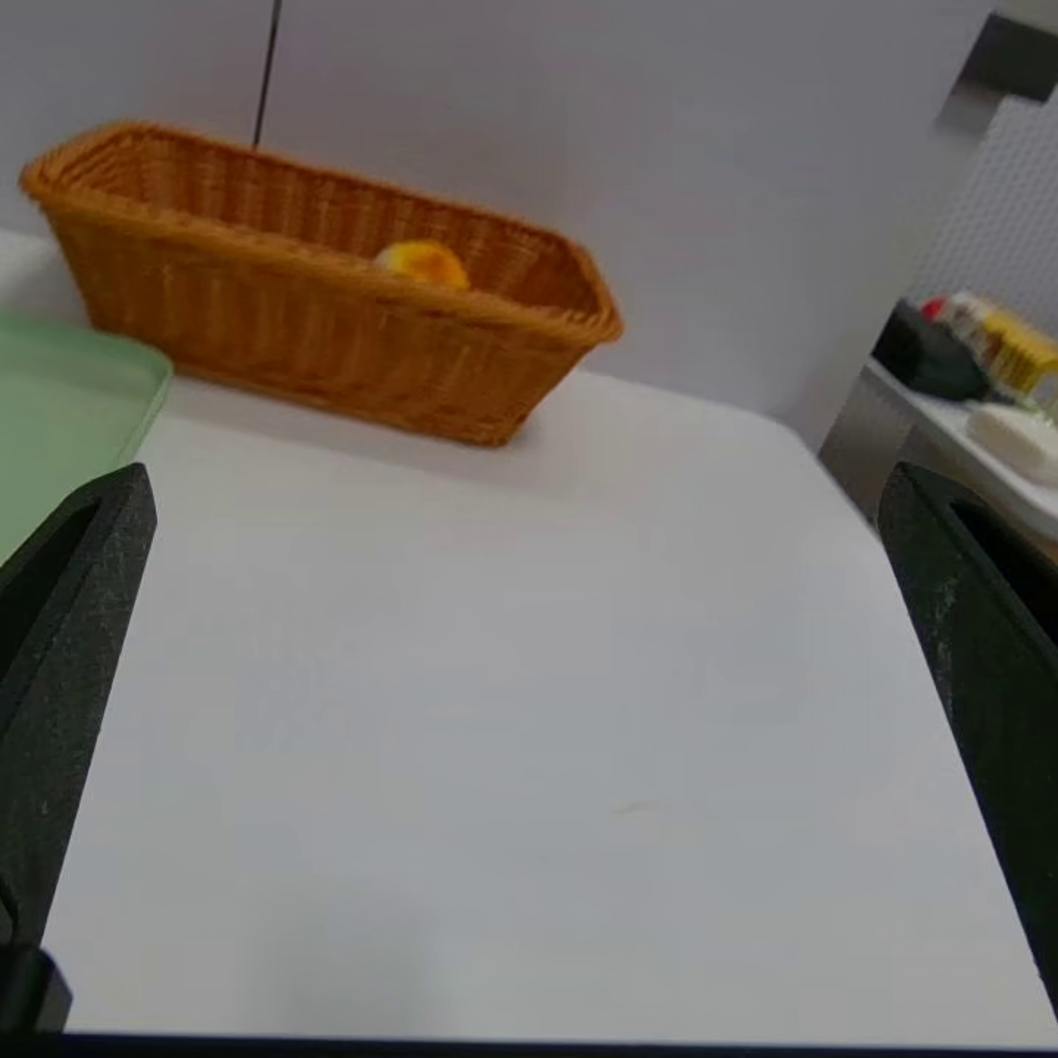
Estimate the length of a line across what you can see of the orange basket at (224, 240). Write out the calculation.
True size ≈ 25.3 cm
Opposite edges: (47, 217), (582, 354)
Size in the image = √((582 - 47)² + (354 - 217)²) = 552 px
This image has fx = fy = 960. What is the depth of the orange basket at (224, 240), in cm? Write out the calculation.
Depth = focal length × true size / size in the image = 960 × 25.3 / 552 = 44.0 cm
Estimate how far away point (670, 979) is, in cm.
25.3
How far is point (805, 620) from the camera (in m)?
0.434
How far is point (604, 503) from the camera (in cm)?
48.7
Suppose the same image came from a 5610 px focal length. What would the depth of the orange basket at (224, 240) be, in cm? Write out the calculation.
Depth = focal length × true size / size in the image = 5610 × 25.3 / 552 = 257.1 cm
